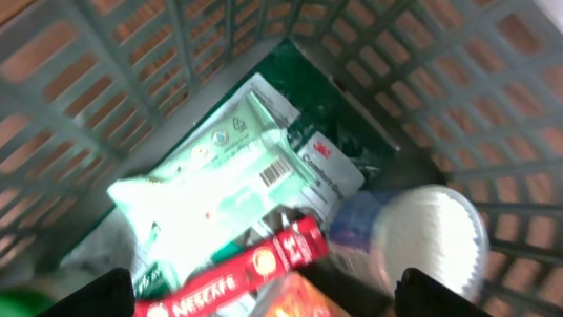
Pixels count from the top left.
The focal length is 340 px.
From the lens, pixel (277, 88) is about 0.29 m away.
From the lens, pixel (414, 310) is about 0.09 m away.
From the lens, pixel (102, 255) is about 0.24 m away.
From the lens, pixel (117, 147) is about 0.22 m away.
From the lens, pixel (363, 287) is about 0.28 m away.
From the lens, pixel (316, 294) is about 0.25 m away.
